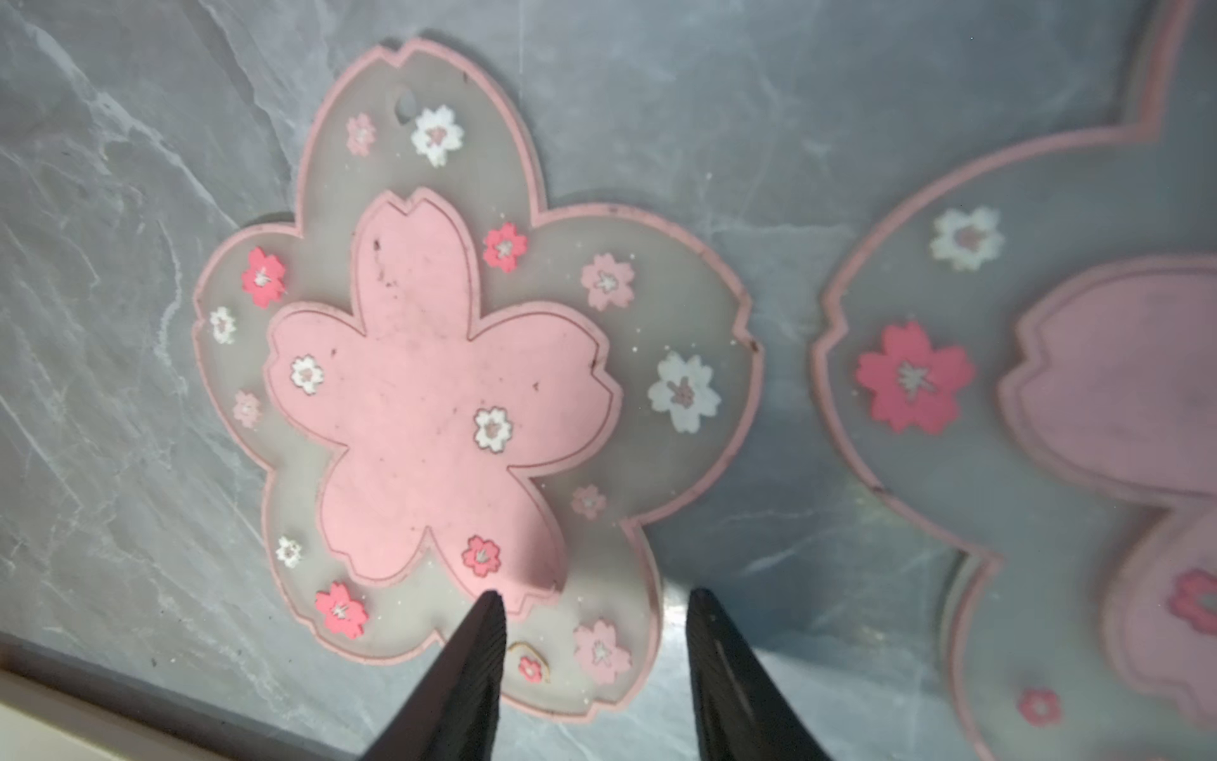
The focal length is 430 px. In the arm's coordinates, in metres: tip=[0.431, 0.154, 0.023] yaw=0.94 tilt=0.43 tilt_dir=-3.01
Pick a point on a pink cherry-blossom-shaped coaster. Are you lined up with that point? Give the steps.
Pink cherry-blossom-shaped coaster: at (429, 407)
Spot straight below the gripper: (600, 588)
Gap right in the image ≈ -0.045 m
Gap up in the image ≈ 0.039 m
Image right, in the arm's axes = (cos(yaw), sin(yaw)) = (cos(0.94), sin(0.94)) = (0.590, 0.808)
Image up, in the arm's axes = (-sin(yaw), cos(yaw)) = (-0.808, 0.590)
Move = gap right × image right + gap up × image up = -0.045 × (0.590, 0.808) + 0.039 × (-0.808, 0.590) = (-0.058, -0.013) m
Goal = tip + move = (0.431, 0.154) + (-0.058, -0.013) = (0.373, 0.141) m
Distance to move = √((-0.058)² + (-0.013)²) = 0.059 m
Lined up (within 0.02 m)? 0.059 ≥ 0.02, so no
